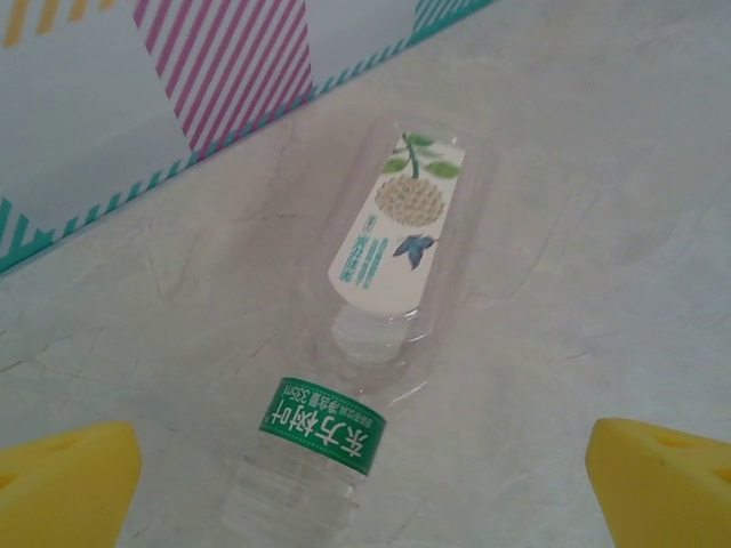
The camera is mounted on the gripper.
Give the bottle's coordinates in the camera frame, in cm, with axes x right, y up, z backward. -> (0.5, -0.9, -14.3)
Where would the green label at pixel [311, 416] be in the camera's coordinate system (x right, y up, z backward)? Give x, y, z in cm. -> (-1.5, -4.3, -13.7)
